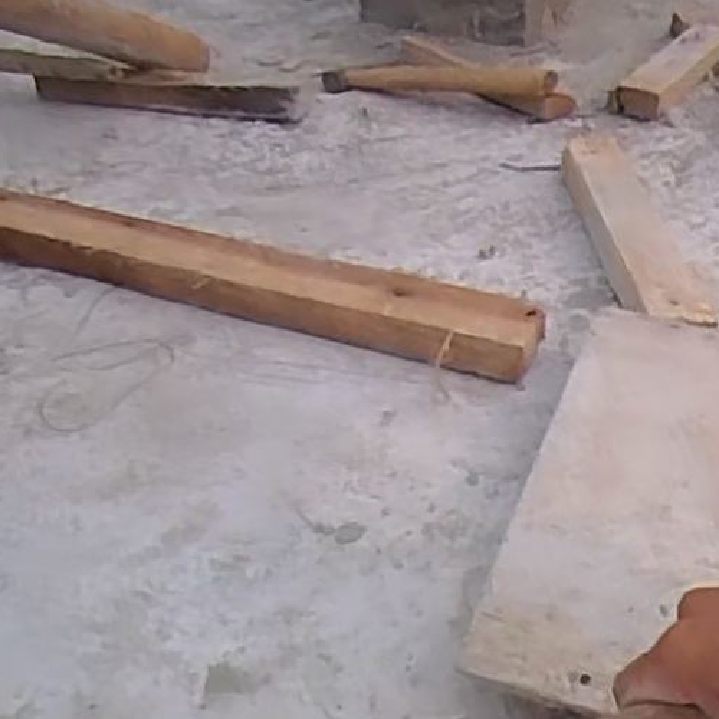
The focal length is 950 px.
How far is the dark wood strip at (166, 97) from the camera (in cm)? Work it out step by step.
Endpoints: (37, 93), (296, 104)
Actual span ≈ 33.2 cm
Apparent span = √((296 - 37)² + (104 - 93)²) = 259 px
Depth = focal length × actual span / apparent span = 950 × 33.2 / 259 = 121.8 cm
